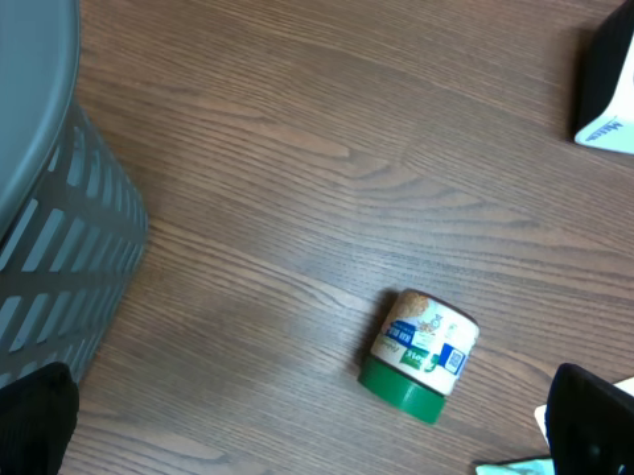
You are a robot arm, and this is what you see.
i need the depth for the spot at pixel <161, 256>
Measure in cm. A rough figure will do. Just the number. 36
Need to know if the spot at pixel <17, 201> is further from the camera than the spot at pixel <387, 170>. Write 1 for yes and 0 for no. 0
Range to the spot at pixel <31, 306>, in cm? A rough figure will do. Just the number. 17
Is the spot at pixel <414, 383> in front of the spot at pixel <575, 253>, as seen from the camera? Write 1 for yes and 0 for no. 1
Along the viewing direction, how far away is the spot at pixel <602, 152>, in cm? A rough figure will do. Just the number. 42
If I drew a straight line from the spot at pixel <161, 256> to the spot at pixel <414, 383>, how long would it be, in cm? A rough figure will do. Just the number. 23
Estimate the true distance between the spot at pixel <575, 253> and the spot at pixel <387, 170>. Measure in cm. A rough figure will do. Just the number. 19
